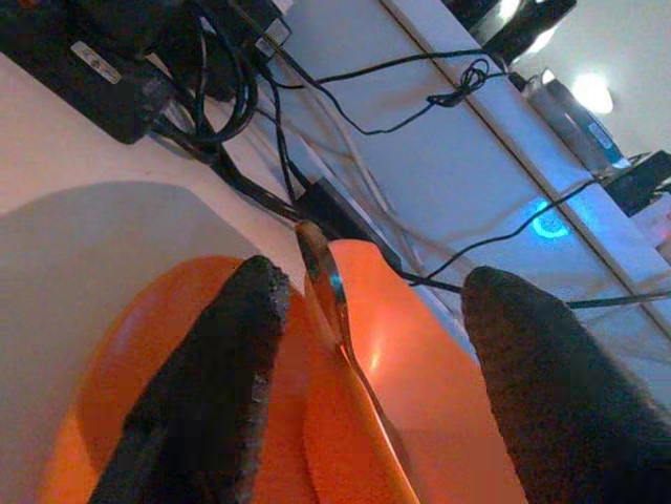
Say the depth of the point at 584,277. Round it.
~46 cm
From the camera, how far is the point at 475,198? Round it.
~46 cm
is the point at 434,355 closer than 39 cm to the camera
yes
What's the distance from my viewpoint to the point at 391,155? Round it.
~48 cm
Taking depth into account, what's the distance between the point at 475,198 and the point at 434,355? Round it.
~25 cm
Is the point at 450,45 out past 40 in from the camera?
no
